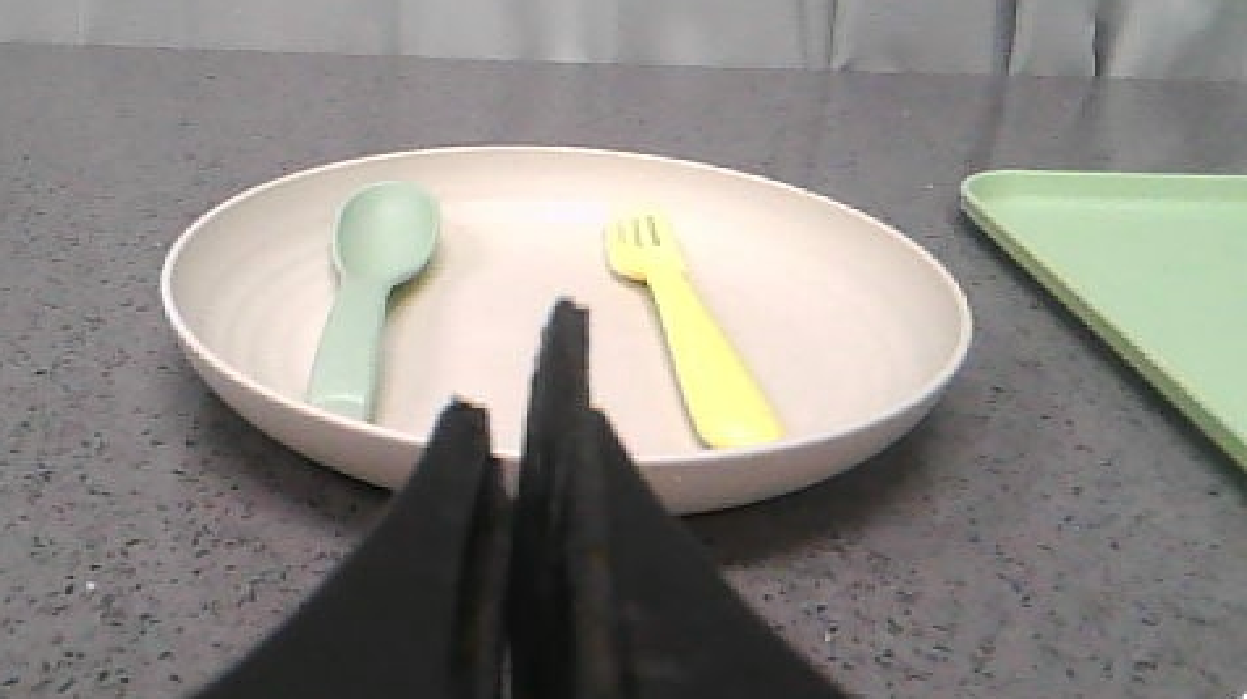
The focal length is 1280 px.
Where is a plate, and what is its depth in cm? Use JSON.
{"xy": [839, 310], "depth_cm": 40.1}
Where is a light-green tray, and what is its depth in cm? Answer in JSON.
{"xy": [1224, 284], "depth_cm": 45.8}
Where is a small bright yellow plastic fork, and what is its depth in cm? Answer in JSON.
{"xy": [729, 409], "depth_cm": 32.8}
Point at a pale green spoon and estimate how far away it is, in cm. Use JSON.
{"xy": [386, 231], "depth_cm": 42.6}
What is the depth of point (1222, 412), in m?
0.341
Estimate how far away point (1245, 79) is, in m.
0.791
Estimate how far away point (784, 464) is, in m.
0.278
